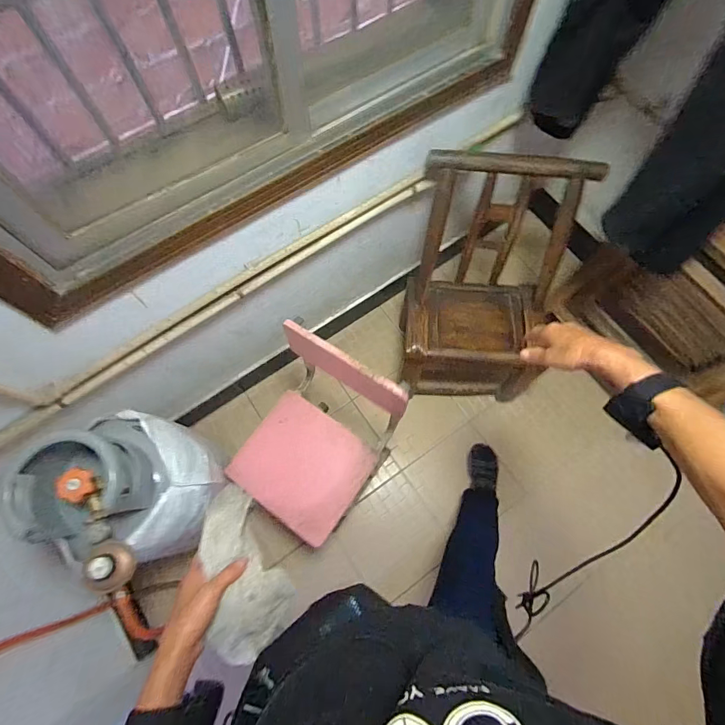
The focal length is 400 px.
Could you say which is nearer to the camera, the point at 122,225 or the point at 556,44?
the point at 122,225

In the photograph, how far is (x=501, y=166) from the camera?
1004 mm

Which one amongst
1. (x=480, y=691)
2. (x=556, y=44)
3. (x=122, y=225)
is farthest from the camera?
(x=556, y=44)

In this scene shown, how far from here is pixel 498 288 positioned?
1.283 metres

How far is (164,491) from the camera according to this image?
0.836 metres

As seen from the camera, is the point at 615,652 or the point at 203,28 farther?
the point at 203,28

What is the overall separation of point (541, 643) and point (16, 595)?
1458 mm

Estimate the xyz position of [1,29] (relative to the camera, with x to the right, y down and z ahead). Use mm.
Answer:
(-916, -844, 1025)

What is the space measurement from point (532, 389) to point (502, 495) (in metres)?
0.407

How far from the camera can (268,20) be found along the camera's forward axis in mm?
563

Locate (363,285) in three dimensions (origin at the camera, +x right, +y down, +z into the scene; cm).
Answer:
(0.5, -27.7, 144.5)

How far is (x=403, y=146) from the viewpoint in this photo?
3.116 ft

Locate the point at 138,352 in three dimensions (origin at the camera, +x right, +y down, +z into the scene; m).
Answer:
(-0.513, -0.022, 0.926)

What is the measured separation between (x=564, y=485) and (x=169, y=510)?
126.1 cm

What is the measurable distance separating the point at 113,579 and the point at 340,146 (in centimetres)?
91.3

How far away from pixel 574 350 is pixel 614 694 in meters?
1.201

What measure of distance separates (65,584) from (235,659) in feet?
2.479

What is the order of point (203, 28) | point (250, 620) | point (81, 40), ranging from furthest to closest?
1. point (203, 28)
2. point (81, 40)
3. point (250, 620)

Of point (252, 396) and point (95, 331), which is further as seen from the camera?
point (252, 396)

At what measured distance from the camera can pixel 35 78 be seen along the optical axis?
3.733 ft

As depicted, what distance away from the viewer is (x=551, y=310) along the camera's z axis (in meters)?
1.498

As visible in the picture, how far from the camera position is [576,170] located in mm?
991

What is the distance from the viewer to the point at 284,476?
1.080m
